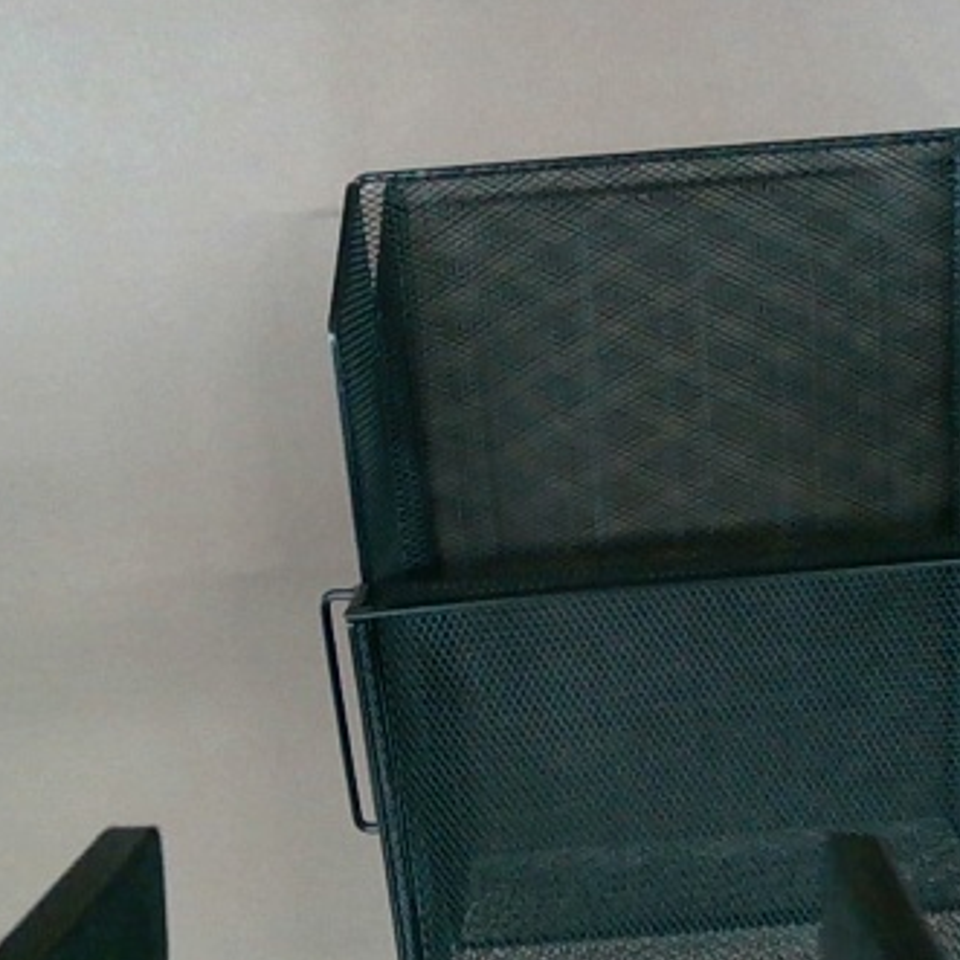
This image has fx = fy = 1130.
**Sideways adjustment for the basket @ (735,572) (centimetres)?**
6.1 centimetres to the right

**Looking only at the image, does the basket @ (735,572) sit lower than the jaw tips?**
no

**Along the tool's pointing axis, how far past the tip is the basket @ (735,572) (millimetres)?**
~187 millimetres

